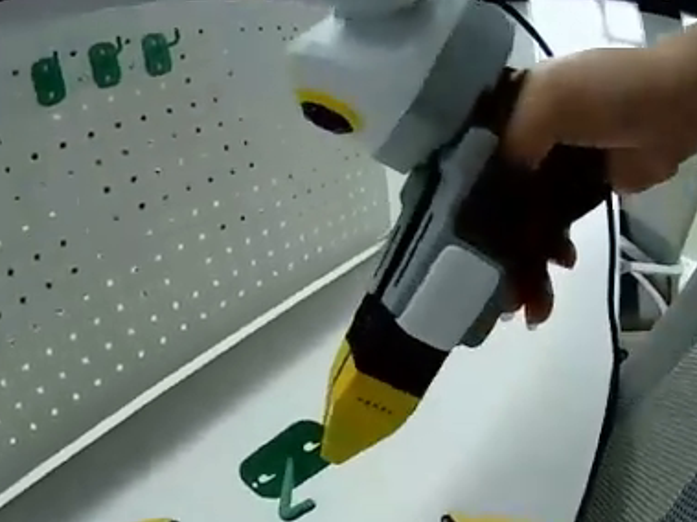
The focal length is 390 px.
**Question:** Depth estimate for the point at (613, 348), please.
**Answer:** Approximately 32.0 cm.

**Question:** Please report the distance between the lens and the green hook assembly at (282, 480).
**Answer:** Approximately 23.8 cm.

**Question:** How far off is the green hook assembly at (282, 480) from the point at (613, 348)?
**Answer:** Approximately 33.5 cm.

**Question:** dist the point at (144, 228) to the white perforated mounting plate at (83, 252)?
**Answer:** Approximately 6.0 cm.

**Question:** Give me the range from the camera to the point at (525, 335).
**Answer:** Approximately 36.3 cm.

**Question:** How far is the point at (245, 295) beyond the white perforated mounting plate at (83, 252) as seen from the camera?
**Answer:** Approximately 14.6 cm.

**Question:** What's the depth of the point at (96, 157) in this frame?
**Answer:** Approximately 26.7 cm.

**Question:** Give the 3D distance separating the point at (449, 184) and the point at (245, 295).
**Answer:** Approximately 33.9 cm.

